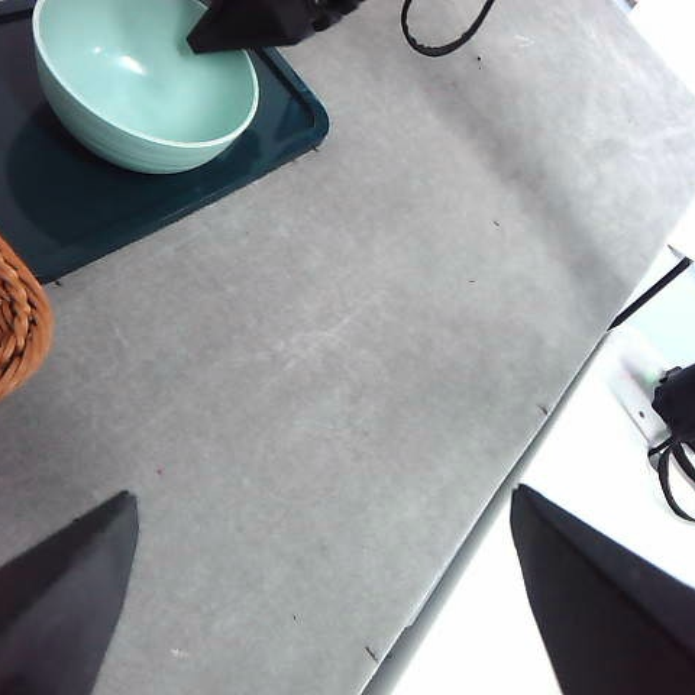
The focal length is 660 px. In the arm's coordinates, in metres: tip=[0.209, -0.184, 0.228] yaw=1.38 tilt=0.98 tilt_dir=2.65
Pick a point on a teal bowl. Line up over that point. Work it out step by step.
Teal bowl: pixel (157, 107)
Where the gripper would land: (133, 651)
Offset right in the picture ≈ -0.037 m (measured in the arm's xy plane; from this camera angle, the point appears right of the landing spot)
Offset up in the picture ≈ 0.308 m
Picture right, in the arm's axes = (cos(yaw), sin(yaw)) = (cos(1.38), sin(1.38)) = (0.190, 0.982)
Picture up, in the arm's axes = (-sin(yaw), cos(yaw)) = (-0.982, 0.190)
Move = offset right × picture right + offset up × picture up = -0.037 × (0.190, 0.982) + 0.308 × (-0.982, 0.190) = (-0.309, 0.022) m
Goal = tip + move = (0.209, -0.184) + (-0.309, 0.022) = (-0.100, -0.162) m
Distance to move = √((-0.309)² + 0.022²) = 0.310 m
Lined up already (within 0.02 m)? 0.310 ≥ 0.02, so no
